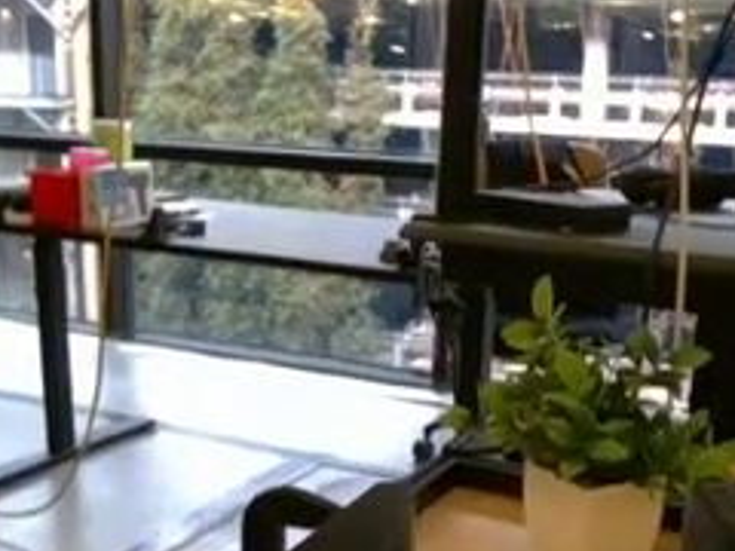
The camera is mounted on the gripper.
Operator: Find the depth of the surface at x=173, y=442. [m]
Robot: 3.18
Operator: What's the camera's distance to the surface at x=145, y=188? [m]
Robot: 2.47
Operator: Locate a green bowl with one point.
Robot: no green bowl visible
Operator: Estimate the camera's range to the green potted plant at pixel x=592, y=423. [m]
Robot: 0.55
